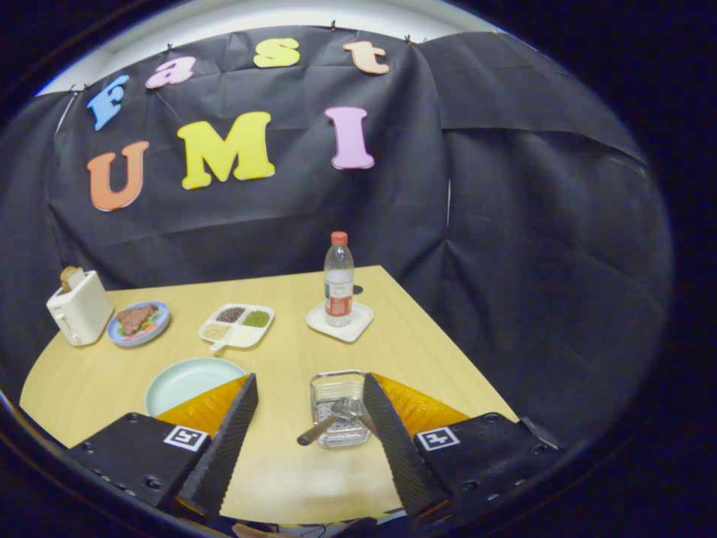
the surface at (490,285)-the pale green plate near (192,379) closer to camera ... The pale green plate near (192,379)
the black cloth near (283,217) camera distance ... 0.85 m
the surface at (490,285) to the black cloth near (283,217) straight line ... 0.86 m
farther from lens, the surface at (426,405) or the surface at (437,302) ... The surface at (437,302)
